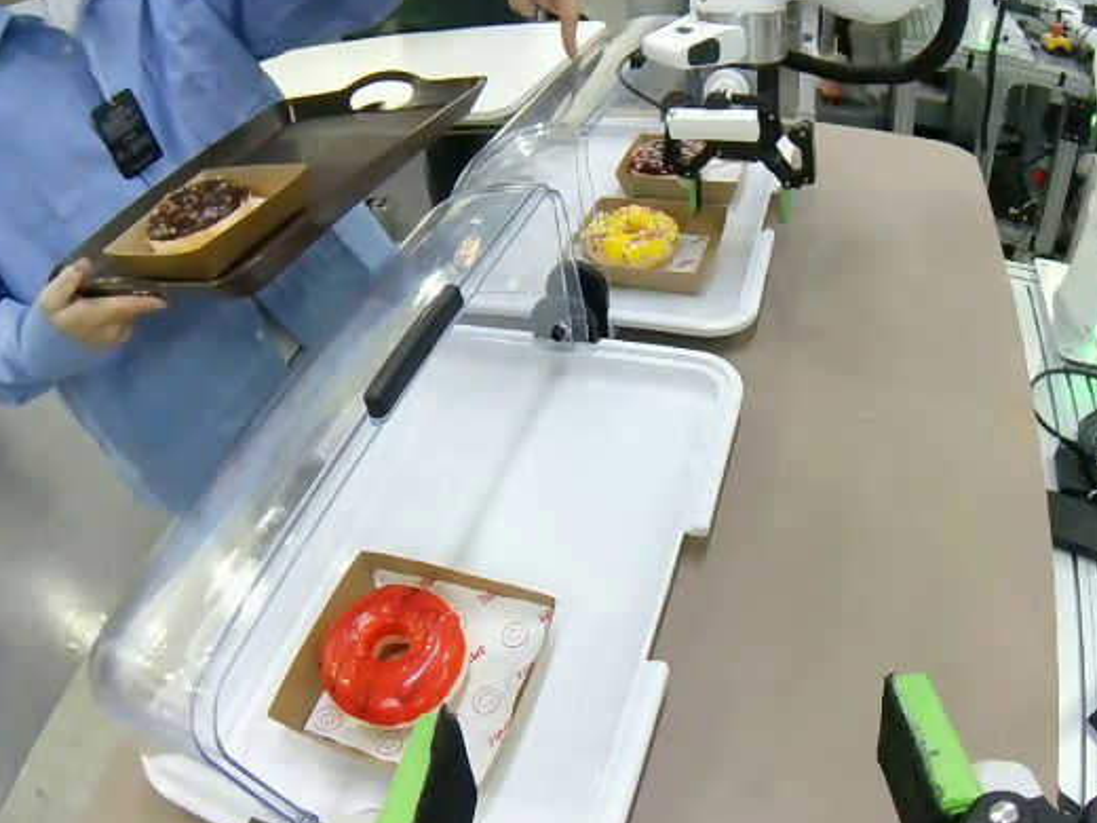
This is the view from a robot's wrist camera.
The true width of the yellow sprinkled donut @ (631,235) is 9.0 centimeters.
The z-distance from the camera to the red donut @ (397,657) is 43.8 centimeters.
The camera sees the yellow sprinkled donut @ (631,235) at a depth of 72.8 centimeters.
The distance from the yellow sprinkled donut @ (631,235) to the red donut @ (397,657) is 47.9 centimeters.
